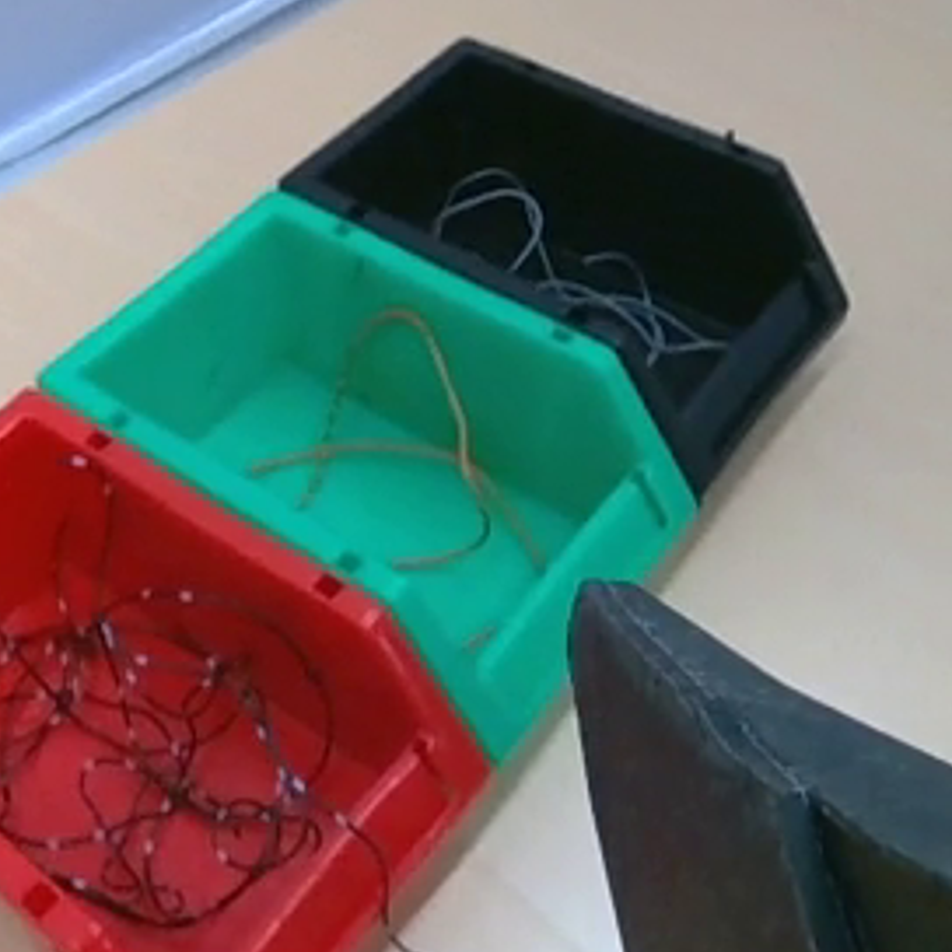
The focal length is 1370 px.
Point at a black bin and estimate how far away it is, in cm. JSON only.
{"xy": [645, 194], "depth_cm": 52.7}
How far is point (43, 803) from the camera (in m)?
0.42
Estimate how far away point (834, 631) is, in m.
0.46
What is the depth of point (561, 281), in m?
0.53
